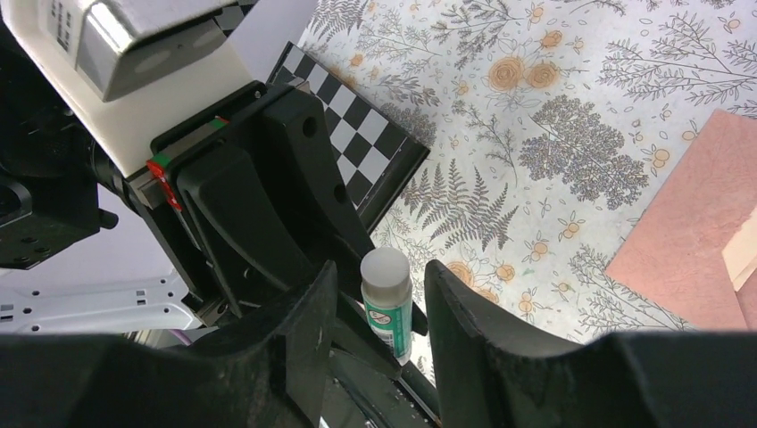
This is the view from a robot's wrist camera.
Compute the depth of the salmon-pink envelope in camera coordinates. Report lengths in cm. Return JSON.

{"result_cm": 31.8}

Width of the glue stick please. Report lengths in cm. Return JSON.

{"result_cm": 1.8}

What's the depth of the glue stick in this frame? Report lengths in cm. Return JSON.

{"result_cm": 13.8}

